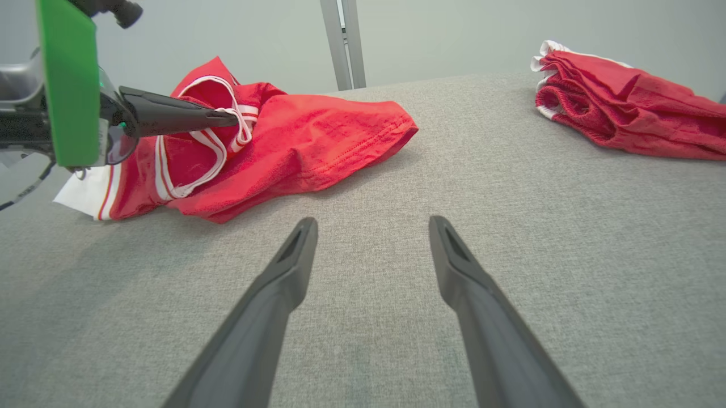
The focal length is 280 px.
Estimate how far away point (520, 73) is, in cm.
39.6
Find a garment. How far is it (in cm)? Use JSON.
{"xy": [308, 137], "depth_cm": 22.7}
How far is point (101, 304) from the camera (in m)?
0.194
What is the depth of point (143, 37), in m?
0.648
